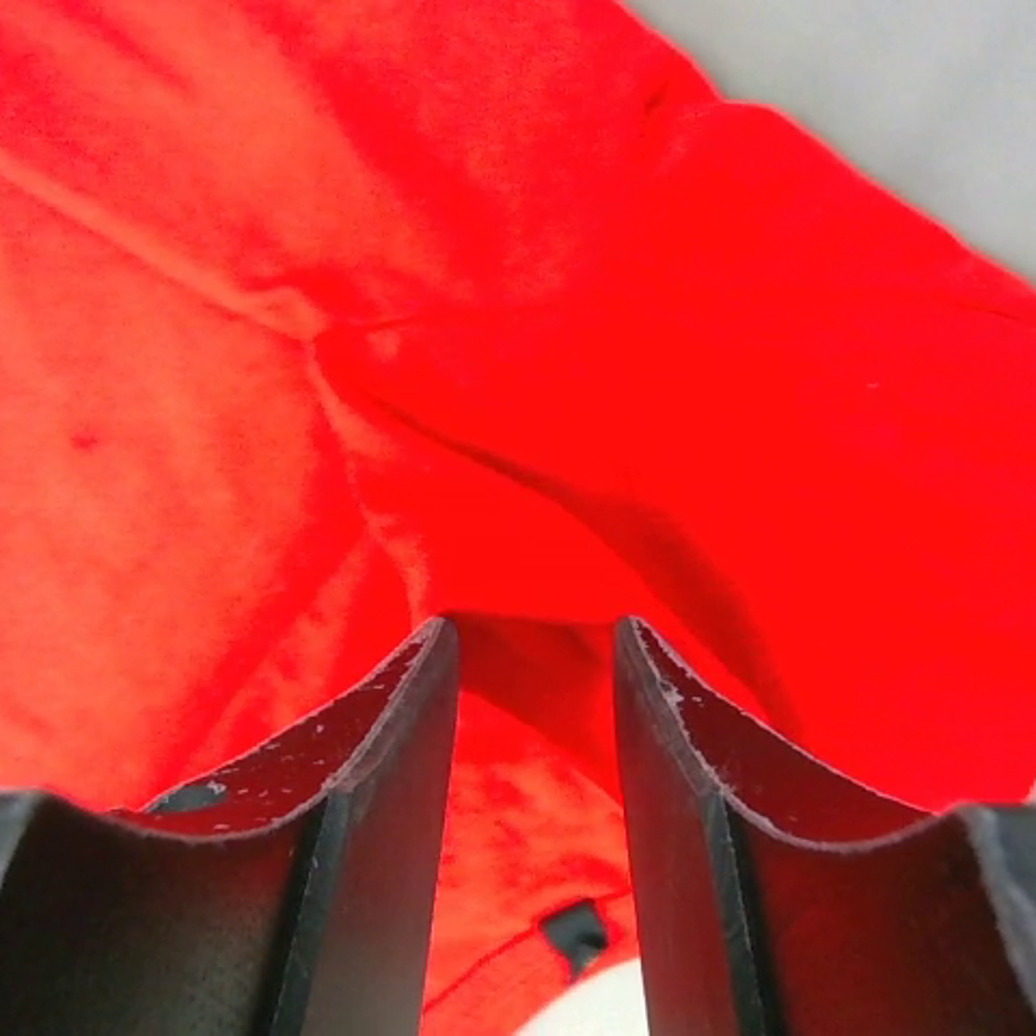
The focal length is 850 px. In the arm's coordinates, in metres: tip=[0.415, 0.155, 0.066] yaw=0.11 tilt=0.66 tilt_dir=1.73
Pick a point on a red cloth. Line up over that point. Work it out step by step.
Red cloth: at (303, 329)
Where the gripper would land: (542, 576)
Gap right in the image ≈ -0.051 m
Gap up in the image ≈ 0.053 m
Image right, in the arm's axes = (cos(yaw), sin(yaw)) = (cos(0.11), sin(0.11)) = (0.994, 0.110)
Image up, in the arm's axes = (-sin(yaw), cos(yaw)) = (-0.110, 0.994)
Move = gap right · image right + gap up · image up = -0.051 · (0.994, 0.110) + 0.053 · (-0.110, 0.994) = (-0.057, 0.047) m
New position = tip + move = (0.415, 0.155) + (-0.057, 0.047) = (0.358, 0.202) m
Length of the move = √((-0.057)² + 0.047²) = 0.074 m
Lined up to begin with (within 0.02 m)? 0.074 ≥ 0.02, so no
